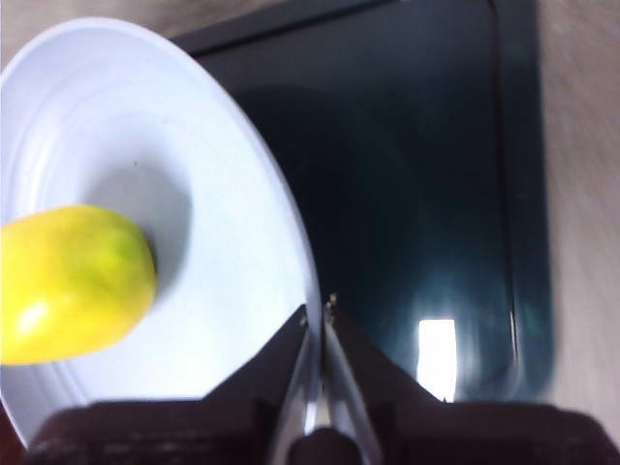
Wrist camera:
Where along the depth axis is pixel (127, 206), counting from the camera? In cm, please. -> 18.8 cm
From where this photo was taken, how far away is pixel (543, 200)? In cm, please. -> 14.3 cm
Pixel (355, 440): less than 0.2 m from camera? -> Yes
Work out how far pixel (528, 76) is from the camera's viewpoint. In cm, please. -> 14.0 cm
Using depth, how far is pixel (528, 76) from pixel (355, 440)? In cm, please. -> 12.2 cm
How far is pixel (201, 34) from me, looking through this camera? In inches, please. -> 7.5 in
